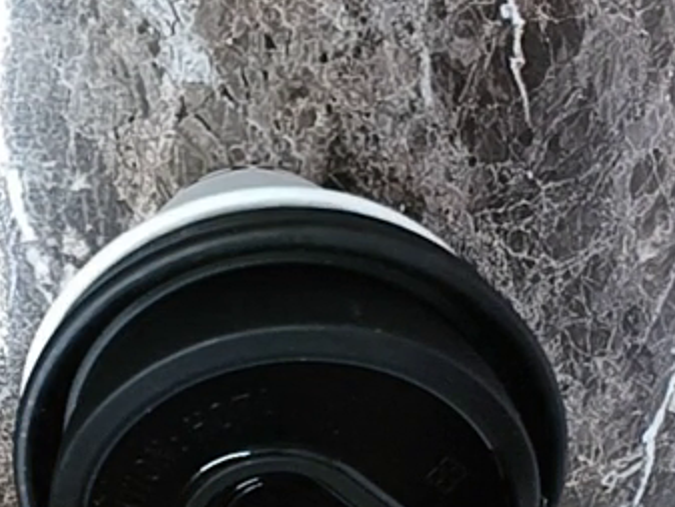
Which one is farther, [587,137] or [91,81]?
[587,137]

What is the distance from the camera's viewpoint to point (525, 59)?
215 millimetres

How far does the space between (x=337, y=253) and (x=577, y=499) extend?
0.768ft

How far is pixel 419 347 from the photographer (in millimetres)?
83

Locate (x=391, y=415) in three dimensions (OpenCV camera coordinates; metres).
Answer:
(0.007, 0.021, 0.087)

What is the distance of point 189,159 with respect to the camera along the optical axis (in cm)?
20.6

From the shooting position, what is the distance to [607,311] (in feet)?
0.812

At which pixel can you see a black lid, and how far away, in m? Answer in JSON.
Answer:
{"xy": [291, 463], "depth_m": 0.085}

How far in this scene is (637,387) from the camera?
0.856ft

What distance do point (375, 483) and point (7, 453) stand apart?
19.0 centimetres

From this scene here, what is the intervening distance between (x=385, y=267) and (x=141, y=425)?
0.127 ft

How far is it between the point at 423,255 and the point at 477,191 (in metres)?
0.137

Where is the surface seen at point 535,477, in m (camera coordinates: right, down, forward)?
(0.028, 0.031, 0.090)

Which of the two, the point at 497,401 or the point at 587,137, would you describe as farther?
the point at 587,137

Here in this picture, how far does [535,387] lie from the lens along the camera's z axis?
0.100 meters

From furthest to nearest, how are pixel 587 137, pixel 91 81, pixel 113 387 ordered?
pixel 587 137 > pixel 91 81 > pixel 113 387

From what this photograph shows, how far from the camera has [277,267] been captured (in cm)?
9.2

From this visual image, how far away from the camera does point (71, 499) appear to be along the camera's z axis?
8.3cm
